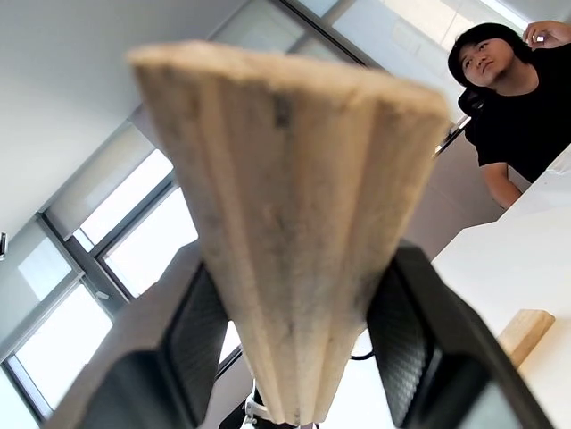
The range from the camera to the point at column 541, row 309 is 14 inches.
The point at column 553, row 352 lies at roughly 11 inches from the camera.
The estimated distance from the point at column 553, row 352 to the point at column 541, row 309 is 3 inches.
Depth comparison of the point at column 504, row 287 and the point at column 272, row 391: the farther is the point at column 504, row 287.
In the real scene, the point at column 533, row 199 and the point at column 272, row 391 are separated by 32 inches, point to point.
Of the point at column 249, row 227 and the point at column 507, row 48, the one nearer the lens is the point at column 249, row 227.
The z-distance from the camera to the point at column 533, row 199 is 26 inches.
